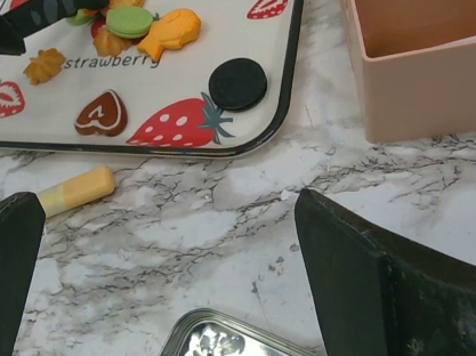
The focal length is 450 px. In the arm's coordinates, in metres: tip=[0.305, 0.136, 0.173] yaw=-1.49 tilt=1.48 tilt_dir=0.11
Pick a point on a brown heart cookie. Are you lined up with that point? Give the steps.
Brown heart cookie: pixel (103, 118)
Going straight down, the gripper lands at: (265, 314)
Gap right in the image ≈ -0.116 m
Gap up in the image ≈ 0.168 m
Image right, in the arm's axes = (cos(yaw), sin(yaw)) = (cos(-1.49), sin(-1.49)) = (0.081, -0.997)
Image up, in the arm's axes = (-sin(yaw), cos(yaw)) = (0.997, 0.081)
Move = gap right · image right + gap up · image up = -0.116 · (0.081, -0.997) + 0.168 · (0.997, 0.081) = (0.158, 0.129) m
New position = tip + move = (0.305, 0.136) + (0.158, 0.129) = (0.463, 0.265) m
Distance to move = √(0.158² + 0.129²) = 0.204 m
Lined up (within 0.02 m)? 0.204 ≥ 0.02, so no
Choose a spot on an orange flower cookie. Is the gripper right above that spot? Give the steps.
Orange flower cookie: pixel (45, 66)
Going straight down, the gripper lands at: (265, 314)
Gap right in the image ≈ -0.189 m
Gap up in the image ≈ 0.252 m
Image right, in the arm's axes = (cos(yaw), sin(yaw)) = (cos(-1.49), sin(-1.49)) = (0.081, -0.997)
Image up, in the arm's axes = (-sin(yaw), cos(yaw)) = (0.997, 0.081)
Move = gap right · image right + gap up · image up = -0.189 · (0.081, -0.997) + 0.252 · (0.997, 0.081) = (0.236, 0.209) m
New position = tip + move = (0.305, 0.136) + (0.236, 0.209) = (0.541, 0.345) m
Distance to move = √(0.236² + 0.209²) = 0.315 m
Lined up (within 0.02 m)? 0.315 ≥ 0.02, so no
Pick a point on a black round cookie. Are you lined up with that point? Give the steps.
Black round cookie: pixel (238, 83)
Going straight down, the gripper lands at: (265, 314)
Gap right in the image ≈ 0.002 m
Gap up in the image ≈ 0.167 m
Image right, in the arm's axes = (cos(yaw), sin(yaw)) = (cos(-1.49), sin(-1.49)) = (0.081, -0.997)
Image up, in the arm's axes = (-sin(yaw), cos(yaw)) = (0.997, 0.081)
Move = gap right · image right + gap up · image up = 0.002 · (0.081, -0.997) + 0.167 · (0.997, 0.081) = (0.167, 0.012) m
New position = tip + move = (0.305, 0.136) + (0.167, 0.012) = (0.472, 0.148) m
Distance to move = √(0.167² + 0.012²) = 0.167 m
Lined up (within 0.02 m)? 0.167 ≥ 0.02, so no
